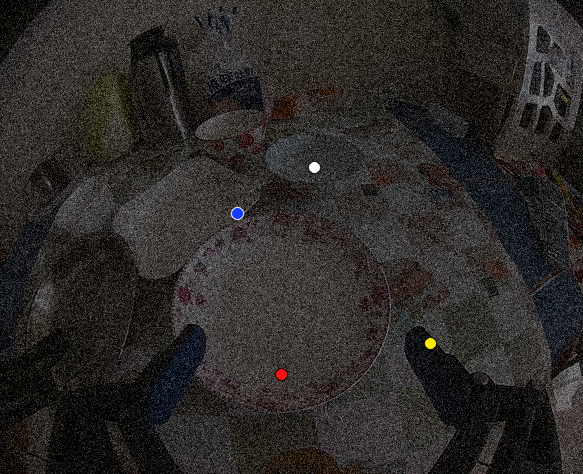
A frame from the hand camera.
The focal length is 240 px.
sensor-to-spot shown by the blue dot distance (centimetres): 25.2
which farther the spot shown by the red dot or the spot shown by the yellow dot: spot shown by the red dot
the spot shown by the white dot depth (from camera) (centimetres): 30.0
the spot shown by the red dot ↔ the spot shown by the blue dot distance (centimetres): 16.5
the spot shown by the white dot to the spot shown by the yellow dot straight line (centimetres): 26.0
